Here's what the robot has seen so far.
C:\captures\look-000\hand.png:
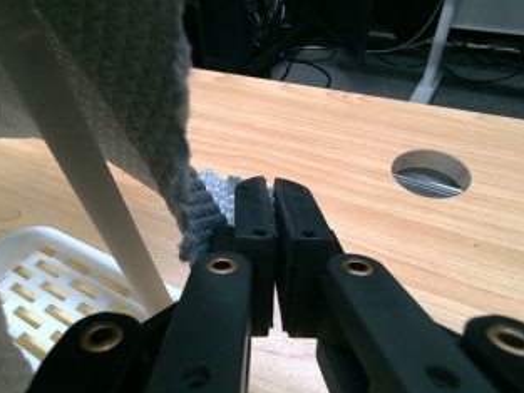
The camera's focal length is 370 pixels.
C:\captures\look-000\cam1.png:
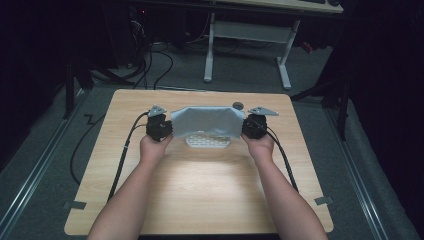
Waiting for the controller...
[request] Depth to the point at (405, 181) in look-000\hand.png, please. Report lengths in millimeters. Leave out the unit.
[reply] 259
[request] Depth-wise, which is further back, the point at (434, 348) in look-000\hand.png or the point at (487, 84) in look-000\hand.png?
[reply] point at (487, 84) in look-000\hand.png
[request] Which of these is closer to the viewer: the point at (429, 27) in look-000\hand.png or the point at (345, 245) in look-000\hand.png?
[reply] point at (345, 245) in look-000\hand.png
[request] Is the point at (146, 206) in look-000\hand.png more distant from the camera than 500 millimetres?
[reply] nope
